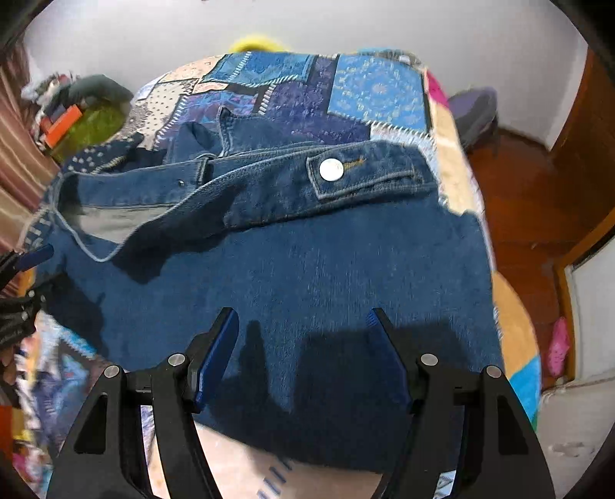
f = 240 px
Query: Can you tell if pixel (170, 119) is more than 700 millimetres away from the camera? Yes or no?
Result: no
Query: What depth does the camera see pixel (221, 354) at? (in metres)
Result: 0.086 metres
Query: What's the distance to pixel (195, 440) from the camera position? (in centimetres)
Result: 4.3 centimetres
